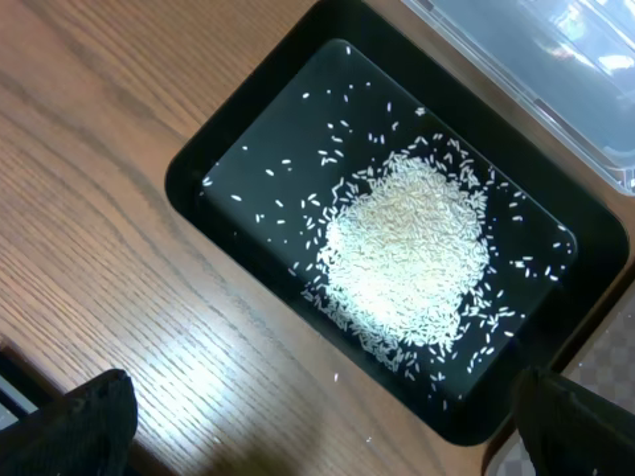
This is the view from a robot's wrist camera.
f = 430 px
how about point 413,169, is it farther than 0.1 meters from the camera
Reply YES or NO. YES
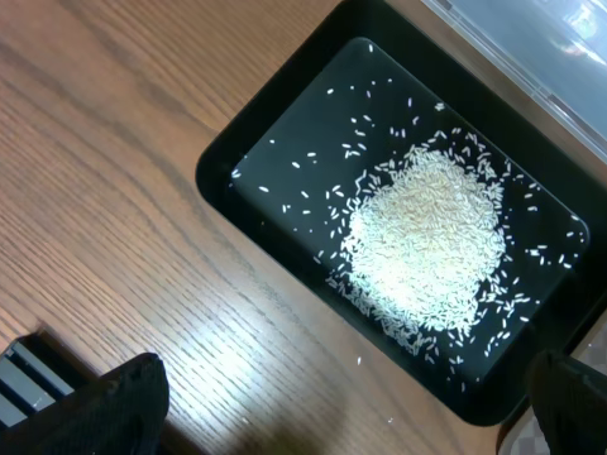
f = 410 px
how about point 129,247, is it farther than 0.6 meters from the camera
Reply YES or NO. NO
